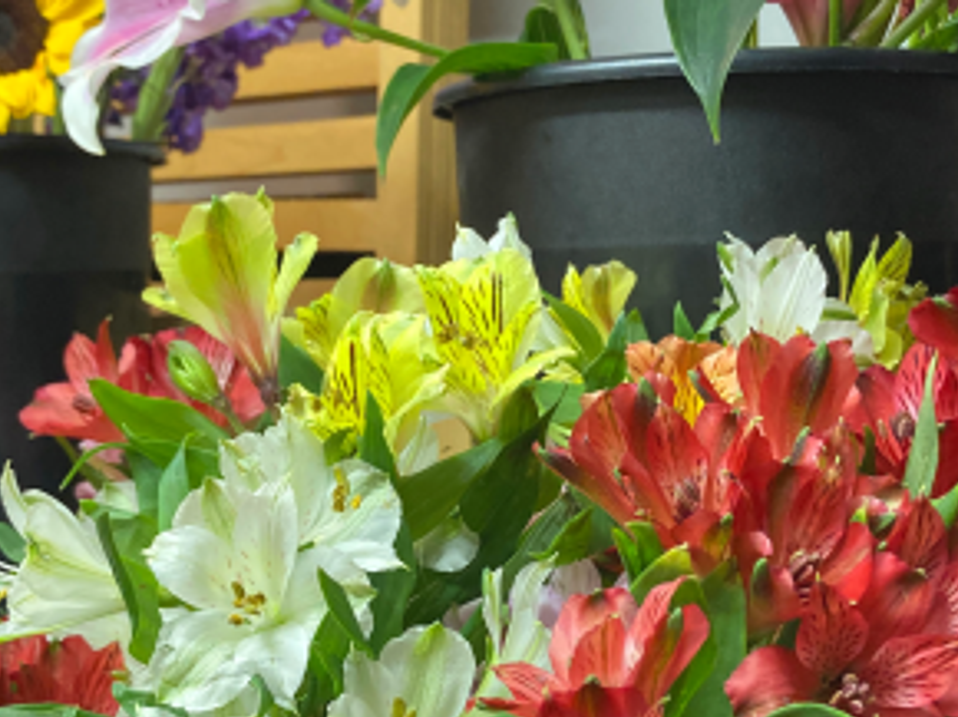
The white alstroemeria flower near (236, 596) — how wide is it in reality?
Roughly 0.060 meters.
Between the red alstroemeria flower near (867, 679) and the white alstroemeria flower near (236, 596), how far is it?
0.176 meters
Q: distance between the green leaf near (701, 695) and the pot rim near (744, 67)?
Somewhere around 0.390 meters.
